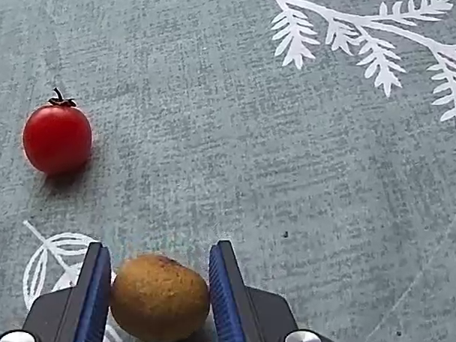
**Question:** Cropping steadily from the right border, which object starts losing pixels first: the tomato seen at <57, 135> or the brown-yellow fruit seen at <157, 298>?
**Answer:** the brown-yellow fruit

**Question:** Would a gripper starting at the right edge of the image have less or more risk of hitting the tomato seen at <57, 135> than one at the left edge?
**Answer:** less

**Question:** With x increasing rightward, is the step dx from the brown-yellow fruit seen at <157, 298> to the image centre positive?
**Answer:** yes

